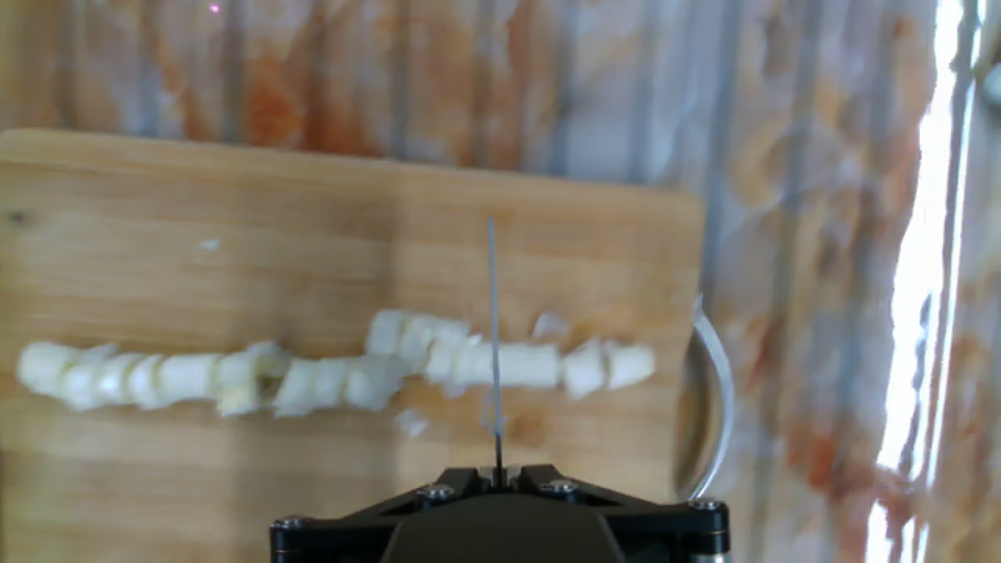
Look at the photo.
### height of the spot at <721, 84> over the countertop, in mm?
Its height is 0 mm.

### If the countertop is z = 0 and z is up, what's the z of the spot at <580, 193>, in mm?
It's 16 mm up.

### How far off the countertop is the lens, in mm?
The camera is at 361 mm.

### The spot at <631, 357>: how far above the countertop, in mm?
Its height is 27 mm.

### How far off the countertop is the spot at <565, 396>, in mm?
Its height is 18 mm.

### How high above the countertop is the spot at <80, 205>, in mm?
Its height is 18 mm.

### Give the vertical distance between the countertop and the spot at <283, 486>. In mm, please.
Its height is 18 mm.

